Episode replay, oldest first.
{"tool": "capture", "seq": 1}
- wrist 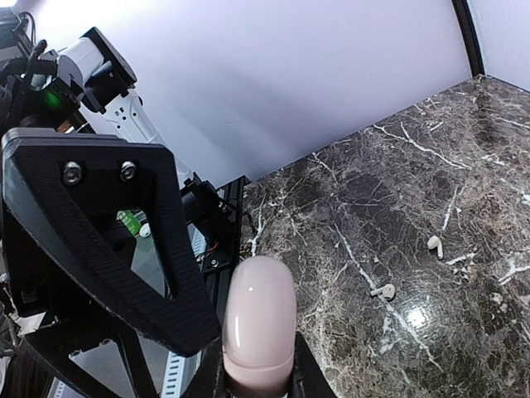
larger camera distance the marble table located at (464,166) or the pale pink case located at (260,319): marble table
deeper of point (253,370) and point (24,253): point (24,253)
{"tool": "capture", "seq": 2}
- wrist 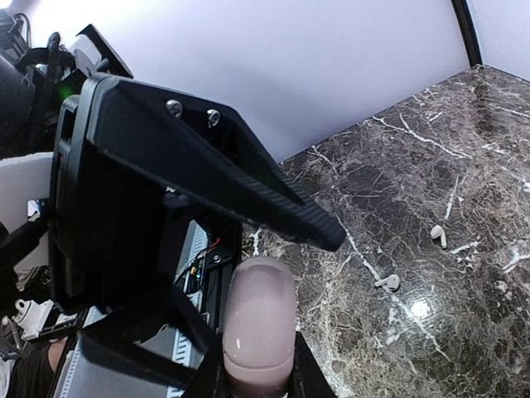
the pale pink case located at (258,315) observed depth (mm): 70
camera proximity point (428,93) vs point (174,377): point (174,377)
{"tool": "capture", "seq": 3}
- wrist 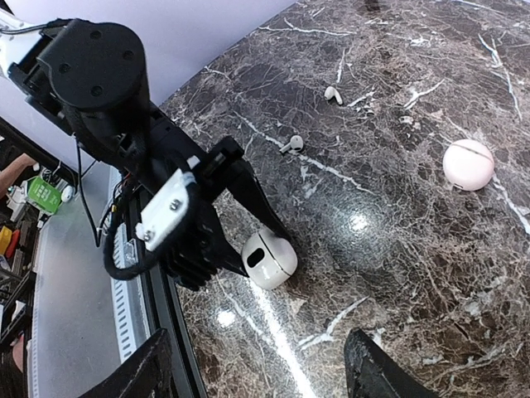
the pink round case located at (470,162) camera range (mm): 196
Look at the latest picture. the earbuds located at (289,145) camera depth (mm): 336
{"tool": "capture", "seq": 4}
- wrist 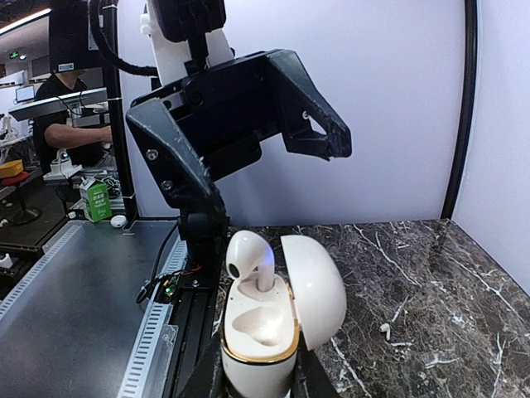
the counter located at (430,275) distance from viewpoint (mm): 543
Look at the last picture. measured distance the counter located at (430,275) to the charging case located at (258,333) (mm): 624
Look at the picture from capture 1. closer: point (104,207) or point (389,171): point (104,207)
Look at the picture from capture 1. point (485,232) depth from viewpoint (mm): 278
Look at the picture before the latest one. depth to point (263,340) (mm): 239
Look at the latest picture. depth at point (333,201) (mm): 794
